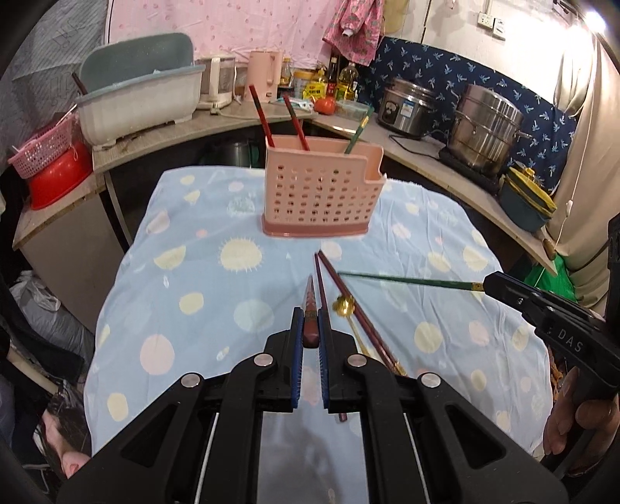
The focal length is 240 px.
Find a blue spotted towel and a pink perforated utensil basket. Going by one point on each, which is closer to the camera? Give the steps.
Blue spotted towel: at (197, 298), depth ~ 27.0 cm
Pink perforated utensil basket: at (319, 193), depth ~ 33.5 cm
Compare the depths: 27.0 < 33.5
Closer to the camera: blue spotted towel
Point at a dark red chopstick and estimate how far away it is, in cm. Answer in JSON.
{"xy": [252, 90], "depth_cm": 25.7}
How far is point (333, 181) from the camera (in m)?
0.327
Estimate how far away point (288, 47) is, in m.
0.886
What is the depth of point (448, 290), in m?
0.348
